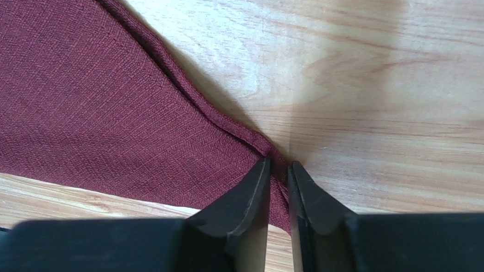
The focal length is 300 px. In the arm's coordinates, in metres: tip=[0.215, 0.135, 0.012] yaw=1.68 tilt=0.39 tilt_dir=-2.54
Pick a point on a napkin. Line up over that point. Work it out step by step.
Napkin: at (94, 91)
Where the gripper would land: (280, 164)
Gap right in the image ~ -0.096 m
Gap up in the image ~ 0.034 m
Image right, in the arm's axes = (cos(yaw), sin(yaw)) = (cos(1.68), sin(1.68)) = (-0.109, 0.994)
Image up, in the arm's axes = (-sin(yaw), cos(yaw)) = (-0.994, -0.109)
Move = gap right * image right + gap up * image up = -0.096 * (-0.109, 0.994) + 0.034 * (-0.994, -0.109) = (-0.023, -0.099) m
New position = tip + move = (0.215, 0.135) + (-0.023, -0.099) = (0.192, 0.036) m
Length of the move = sqrt((-0.023)**2 + (-0.099)**2) = 0.102 m
Lined up before moving (within 0.02 m)? 0.102 >= 0.02, so no
